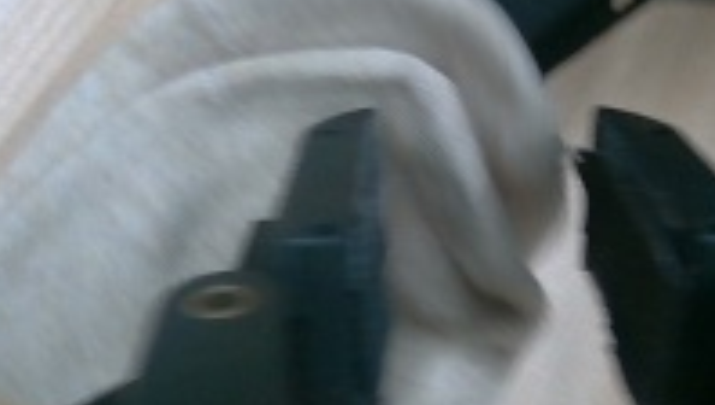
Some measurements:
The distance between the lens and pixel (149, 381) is 6.5 centimetres.
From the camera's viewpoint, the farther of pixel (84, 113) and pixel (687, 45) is pixel (687, 45).
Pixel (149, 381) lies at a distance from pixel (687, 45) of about 14.7 centimetres.
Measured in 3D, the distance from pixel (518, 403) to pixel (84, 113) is 9.4 centimetres.
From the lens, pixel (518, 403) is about 15.1 centimetres away.
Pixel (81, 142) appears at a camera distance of 12.6 centimetres.
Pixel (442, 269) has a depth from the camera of 11.4 centimetres.
